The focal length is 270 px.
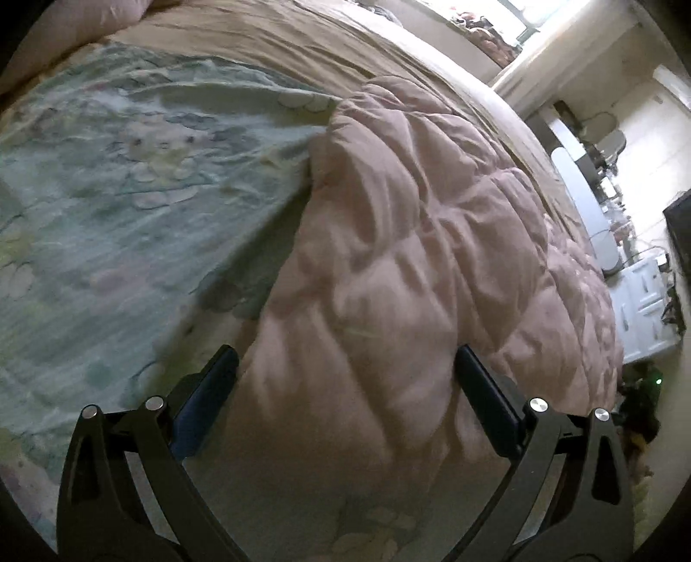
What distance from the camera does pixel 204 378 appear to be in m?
0.08

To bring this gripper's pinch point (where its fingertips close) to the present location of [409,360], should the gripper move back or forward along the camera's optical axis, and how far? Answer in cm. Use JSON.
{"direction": "back", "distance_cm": 4.8}

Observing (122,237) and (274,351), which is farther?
(122,237)

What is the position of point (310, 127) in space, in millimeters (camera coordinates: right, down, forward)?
(-32, -135, 215)

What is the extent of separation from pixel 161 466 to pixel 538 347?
0.16 m

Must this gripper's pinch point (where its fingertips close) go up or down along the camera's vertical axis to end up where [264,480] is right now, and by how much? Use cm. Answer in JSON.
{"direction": "down", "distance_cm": 3.6}

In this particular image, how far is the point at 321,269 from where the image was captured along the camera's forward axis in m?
0.09

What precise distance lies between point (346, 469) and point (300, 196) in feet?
0.54

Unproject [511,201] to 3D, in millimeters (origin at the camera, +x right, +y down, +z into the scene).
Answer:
(107, -47, 141)

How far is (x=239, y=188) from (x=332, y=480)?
0.18 meters

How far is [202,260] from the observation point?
5.43 inches

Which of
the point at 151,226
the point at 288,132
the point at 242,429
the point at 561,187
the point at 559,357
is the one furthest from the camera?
the point at 561,187

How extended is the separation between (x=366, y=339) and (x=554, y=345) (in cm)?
11.3

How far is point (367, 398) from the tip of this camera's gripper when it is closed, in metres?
0.05

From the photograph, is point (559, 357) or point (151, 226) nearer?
point (559, 357)

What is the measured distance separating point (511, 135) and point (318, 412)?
0.90m

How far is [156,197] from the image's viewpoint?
0.457 feet

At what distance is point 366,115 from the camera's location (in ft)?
0.42

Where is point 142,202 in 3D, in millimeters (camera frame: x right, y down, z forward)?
(-134, -48, 133)

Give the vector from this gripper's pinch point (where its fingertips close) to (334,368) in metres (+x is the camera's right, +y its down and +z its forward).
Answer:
(-0.003, -0.007, -0.055)

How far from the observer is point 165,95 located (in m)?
0.17

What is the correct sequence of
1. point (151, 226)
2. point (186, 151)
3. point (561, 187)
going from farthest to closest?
1. point (561, 187)
2. point (186, 151)
3. point (151, 226)

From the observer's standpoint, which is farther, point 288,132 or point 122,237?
point 288,132

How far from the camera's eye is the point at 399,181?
106mm

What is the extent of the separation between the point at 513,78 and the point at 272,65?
97.23 inches

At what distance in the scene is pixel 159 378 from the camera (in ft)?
0.33

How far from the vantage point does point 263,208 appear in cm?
16.6
